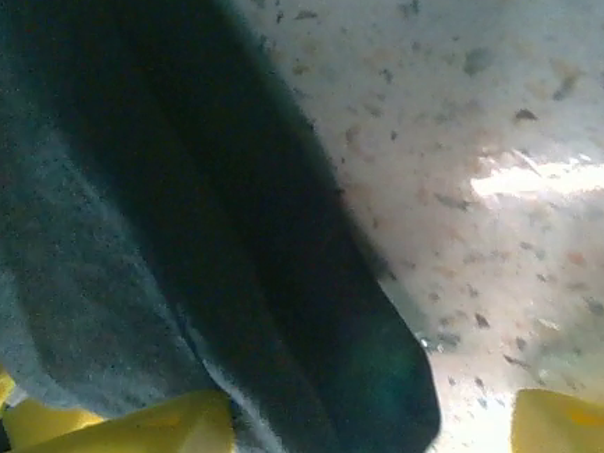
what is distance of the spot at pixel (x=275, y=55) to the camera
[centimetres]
7.3
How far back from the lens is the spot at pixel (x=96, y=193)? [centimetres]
7.6
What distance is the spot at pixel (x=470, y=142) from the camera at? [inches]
2.6
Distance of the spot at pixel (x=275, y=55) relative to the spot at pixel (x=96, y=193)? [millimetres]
30
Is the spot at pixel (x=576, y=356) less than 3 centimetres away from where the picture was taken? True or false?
False
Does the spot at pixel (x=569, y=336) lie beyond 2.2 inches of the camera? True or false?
True
